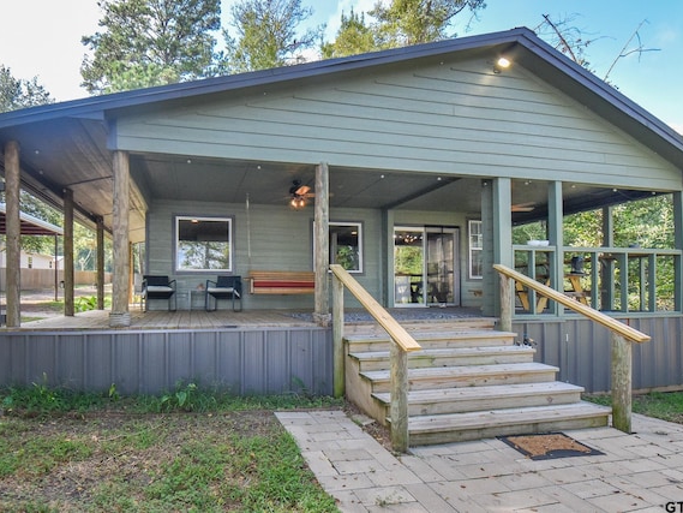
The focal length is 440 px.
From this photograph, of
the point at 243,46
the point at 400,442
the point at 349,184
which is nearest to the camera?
the point at 400,442

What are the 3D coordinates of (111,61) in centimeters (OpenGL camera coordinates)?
(-929, 784, -1786)

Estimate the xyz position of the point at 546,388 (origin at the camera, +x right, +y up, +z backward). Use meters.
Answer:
(1.98, -1.27, -4.28)

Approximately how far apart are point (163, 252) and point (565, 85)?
7027 mm

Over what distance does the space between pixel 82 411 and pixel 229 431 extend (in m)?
1.56

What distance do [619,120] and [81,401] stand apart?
24.7 feet

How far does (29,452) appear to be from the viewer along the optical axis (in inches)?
126

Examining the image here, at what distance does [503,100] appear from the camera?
5.96 meters

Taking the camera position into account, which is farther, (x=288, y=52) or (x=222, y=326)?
(x=288, y=52)

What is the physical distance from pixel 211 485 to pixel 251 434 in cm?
95

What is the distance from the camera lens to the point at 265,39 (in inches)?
680

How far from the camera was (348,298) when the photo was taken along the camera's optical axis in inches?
355

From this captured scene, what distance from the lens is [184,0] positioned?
1854cm

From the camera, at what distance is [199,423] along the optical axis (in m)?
3.94

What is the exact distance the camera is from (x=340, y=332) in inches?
195

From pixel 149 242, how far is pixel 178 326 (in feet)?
12.5

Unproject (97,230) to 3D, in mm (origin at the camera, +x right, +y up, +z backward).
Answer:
(-5339, 578, -9702)

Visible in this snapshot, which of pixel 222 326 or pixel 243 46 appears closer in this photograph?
pixel 222 326

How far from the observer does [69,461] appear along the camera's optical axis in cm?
307

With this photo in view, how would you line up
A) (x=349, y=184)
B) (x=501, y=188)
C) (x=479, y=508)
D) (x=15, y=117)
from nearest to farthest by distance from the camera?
(x=479, y=508)
(x=15, y=117)
(x=501, y=188)
(x=349, y=184)

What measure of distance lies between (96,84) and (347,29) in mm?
10907

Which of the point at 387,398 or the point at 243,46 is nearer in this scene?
the point at 387,398

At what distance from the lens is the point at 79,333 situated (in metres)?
4.52
